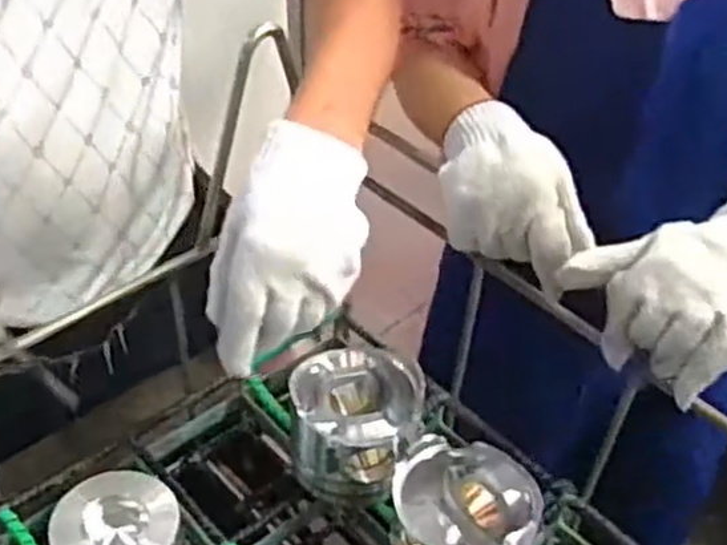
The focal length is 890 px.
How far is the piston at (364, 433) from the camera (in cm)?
78.2
